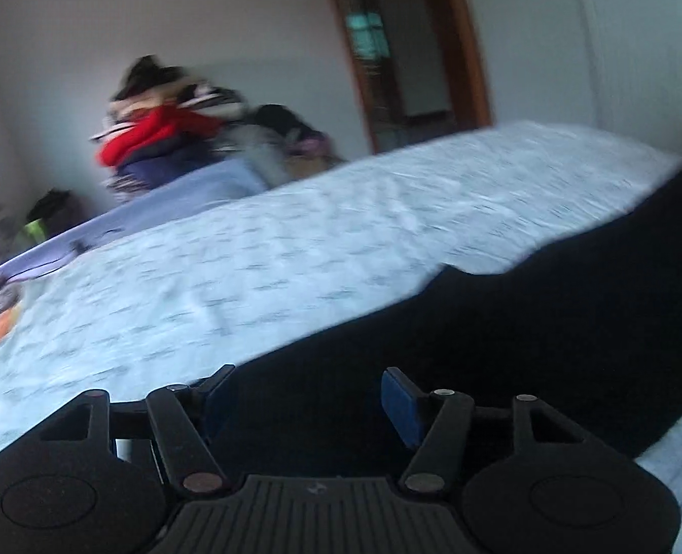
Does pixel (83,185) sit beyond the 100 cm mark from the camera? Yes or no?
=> yes
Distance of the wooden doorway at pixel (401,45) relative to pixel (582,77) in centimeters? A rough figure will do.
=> Around 332 cm.
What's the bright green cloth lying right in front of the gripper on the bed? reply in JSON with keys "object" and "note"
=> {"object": "dark cloth", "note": "the cloth in front of the gripper is black, not bright green"}
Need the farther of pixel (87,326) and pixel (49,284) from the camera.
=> It would be pixel (49,284).
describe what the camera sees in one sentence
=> A black gripper is over a bed with a pale patterned sheet and a black cloth on it, with a heap of clothes and a doorway in the background.
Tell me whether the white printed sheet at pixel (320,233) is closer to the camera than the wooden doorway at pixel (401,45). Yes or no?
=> yes
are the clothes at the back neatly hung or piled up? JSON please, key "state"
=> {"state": "piled up"}
